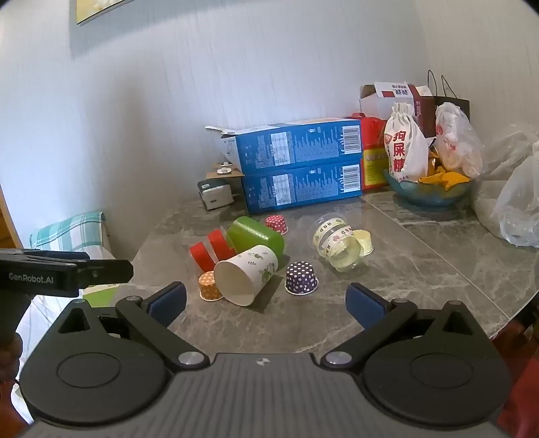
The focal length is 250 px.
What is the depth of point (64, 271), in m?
0.103
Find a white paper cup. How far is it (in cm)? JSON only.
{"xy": [242, 276], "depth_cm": 31.9}
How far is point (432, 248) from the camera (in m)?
0.369
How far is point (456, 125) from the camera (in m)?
0.382
